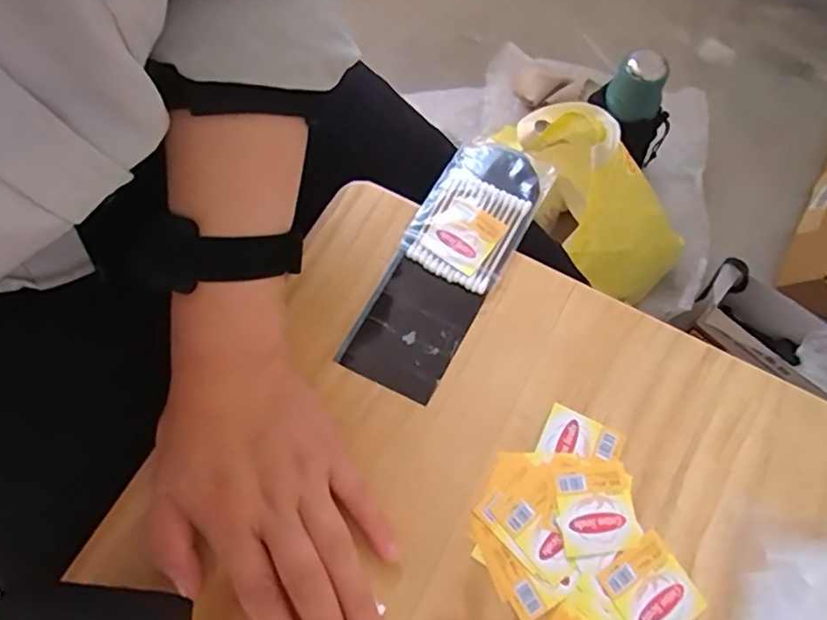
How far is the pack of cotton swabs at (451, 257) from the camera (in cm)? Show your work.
Endpoints: (516, 149), (378, 384)
Physical span ≈ 17.0 cm
Span in the image = sqrt((516 - 378)^2 + (384 - 149)^2) = 273 px
Focal length ≈ 600 px
Depth = focal length * physical span / span in the image = 600 * 17.0 / 273 = 37.4 cm
